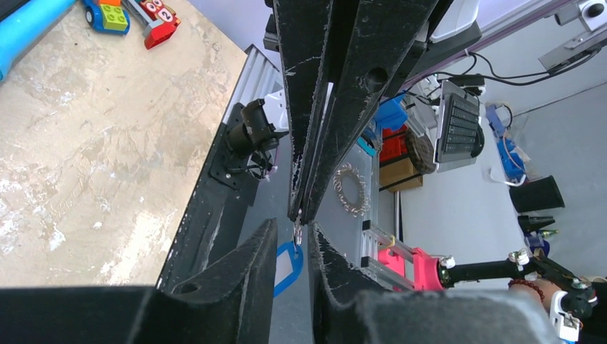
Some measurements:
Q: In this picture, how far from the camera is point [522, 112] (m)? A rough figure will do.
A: 3.0
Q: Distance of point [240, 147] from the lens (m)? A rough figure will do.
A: 0.6
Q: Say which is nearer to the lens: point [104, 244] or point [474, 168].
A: point [104, 244]
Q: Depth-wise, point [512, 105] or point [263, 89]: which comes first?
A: point [263, 89]
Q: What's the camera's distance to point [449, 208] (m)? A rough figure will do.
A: 2.7
